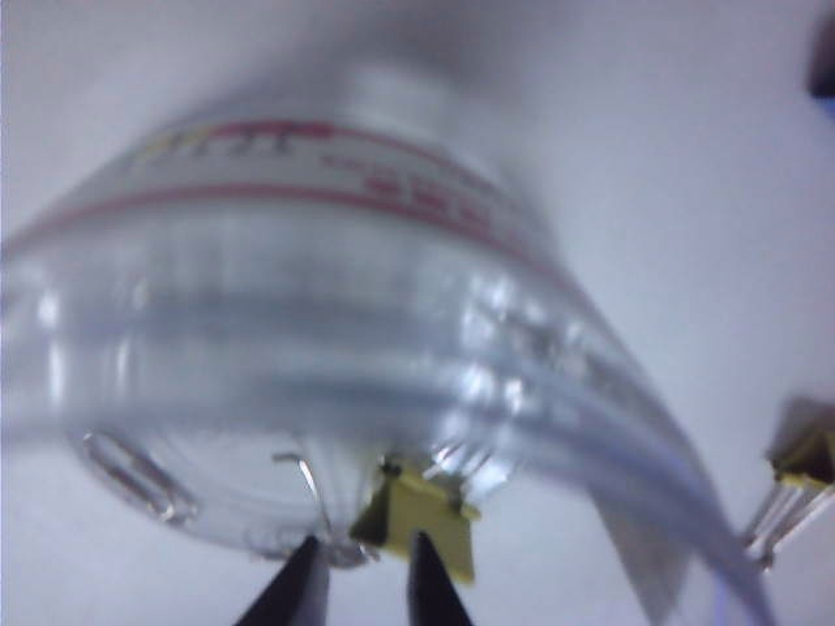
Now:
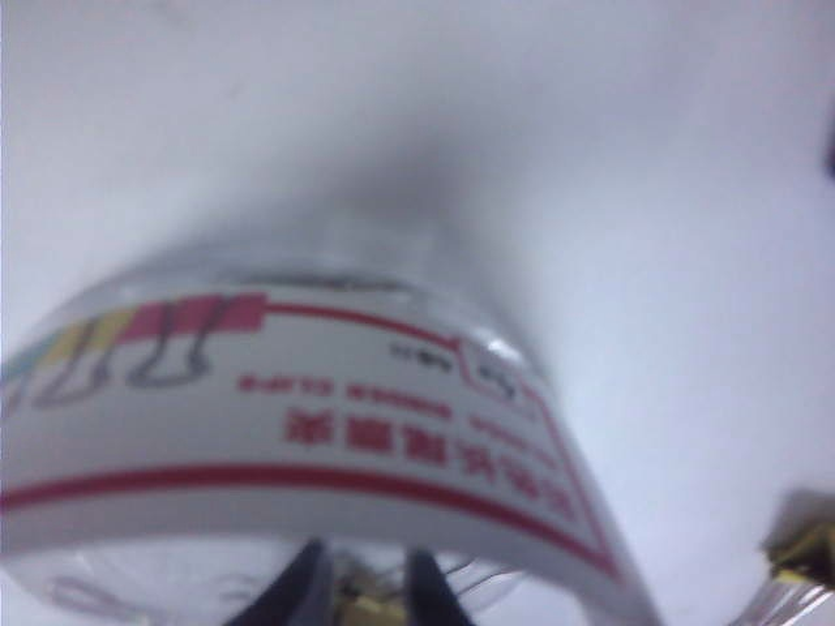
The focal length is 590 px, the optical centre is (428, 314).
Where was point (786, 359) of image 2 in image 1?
[784, 270]
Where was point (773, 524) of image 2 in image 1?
[776, 432]
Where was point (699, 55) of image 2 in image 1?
out of view
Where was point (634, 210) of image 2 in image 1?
[652, 130]
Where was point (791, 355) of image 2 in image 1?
[789, 266]
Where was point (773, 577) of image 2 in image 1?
[777, 483]
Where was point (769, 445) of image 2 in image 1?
[771, 353]
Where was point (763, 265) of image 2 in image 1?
[763, 181]
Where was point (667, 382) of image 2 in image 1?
[680, 291]
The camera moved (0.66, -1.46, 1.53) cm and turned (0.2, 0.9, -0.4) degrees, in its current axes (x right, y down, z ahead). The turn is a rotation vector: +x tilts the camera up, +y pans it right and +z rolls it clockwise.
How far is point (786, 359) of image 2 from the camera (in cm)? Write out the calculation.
Same point in image 1: (784, 270)
Lens distortion: small
Without the rotation = (784, 270) rotated by (-0.2, -0.9, 0.4) degrees = (772, 275)
Shift in y = 275 − 359 = -84 px
Pixels from centre = 275 − 314 = -39 px
Depth = (focal length × move down − pixels from centre × move ahead) ÷ shift = (590 × (-1.46) − (-39) × 1.53) ÷ (-84) = (-861.4 − (-59.67)) ÷ (-84) = -801.73 ÷ (-84) = 9.5 cm
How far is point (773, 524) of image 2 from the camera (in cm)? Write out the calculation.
Same point in image 1: (776, 432)
Lens distortion: small
Without the rotation = (776, 432) rotated by (-0.2, -0.9, 0.4) degrees = (763, 435)
Shift in y = 435 − 524 = -89 px
Pixels from centre = 435 − 314 = 121 px
Depth = (focal length × move down − pixels from centre × move ahead) ÷ shift = (590 × (-1.46) − 121 × 1.53) ÷ (-89) = (-861.4 − 185.13) ÷ (-89) = -1046.53 ÷ (-89) = 11.8 cm
